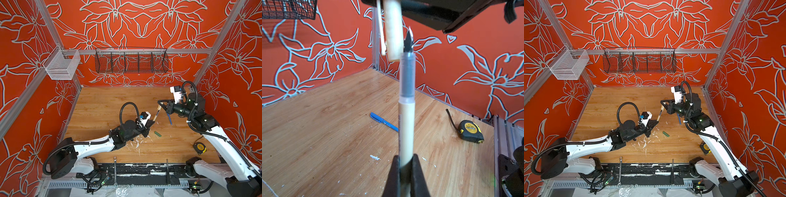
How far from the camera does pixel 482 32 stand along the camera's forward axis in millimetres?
420

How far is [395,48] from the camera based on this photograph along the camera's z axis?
0.085 m

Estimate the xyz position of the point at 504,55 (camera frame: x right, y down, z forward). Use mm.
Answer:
(423, -151, 407)

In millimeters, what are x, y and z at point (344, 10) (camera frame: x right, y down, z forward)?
(-223, -382, 555)

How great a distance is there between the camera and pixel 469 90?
53.5 cm

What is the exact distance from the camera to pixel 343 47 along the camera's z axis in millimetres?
624

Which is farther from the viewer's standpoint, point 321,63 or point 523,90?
point 321,63

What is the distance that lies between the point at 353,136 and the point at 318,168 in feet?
0.345

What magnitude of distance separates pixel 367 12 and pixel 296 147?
0.647 metres

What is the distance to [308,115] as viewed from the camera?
0.440 metres

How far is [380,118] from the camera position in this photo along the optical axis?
436mm

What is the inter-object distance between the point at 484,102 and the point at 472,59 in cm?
19.4

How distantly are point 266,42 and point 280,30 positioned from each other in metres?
0.055

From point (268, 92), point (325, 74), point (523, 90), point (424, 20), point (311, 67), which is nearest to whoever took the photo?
point (424, 20)

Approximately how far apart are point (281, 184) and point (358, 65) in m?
0.578

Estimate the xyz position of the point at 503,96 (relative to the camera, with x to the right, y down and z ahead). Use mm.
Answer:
(467, -7, 462)

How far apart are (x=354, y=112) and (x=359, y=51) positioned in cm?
39.4

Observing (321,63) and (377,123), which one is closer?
(377,123)

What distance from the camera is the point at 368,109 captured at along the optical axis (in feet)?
1.591

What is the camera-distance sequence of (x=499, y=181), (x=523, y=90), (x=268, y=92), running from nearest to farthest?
1. (x=499, y=181)
2. (x=523, y=90)
3. (x=268, y=92)

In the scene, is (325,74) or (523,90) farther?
(325,74)

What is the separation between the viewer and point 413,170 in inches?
3.05

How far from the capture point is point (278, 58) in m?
0.461
